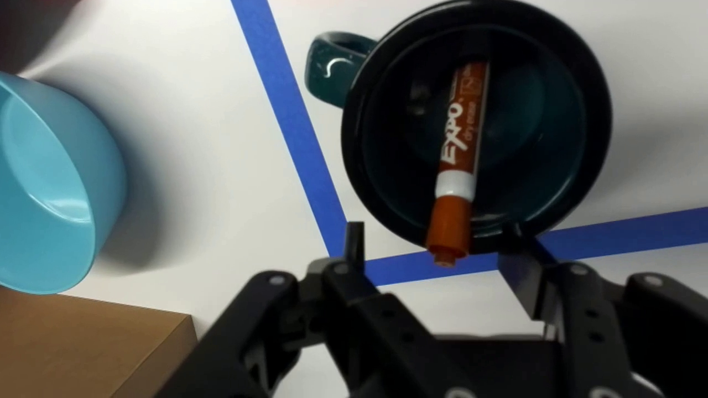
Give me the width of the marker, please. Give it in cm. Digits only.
1.6
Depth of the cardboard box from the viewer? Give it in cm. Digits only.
33.6
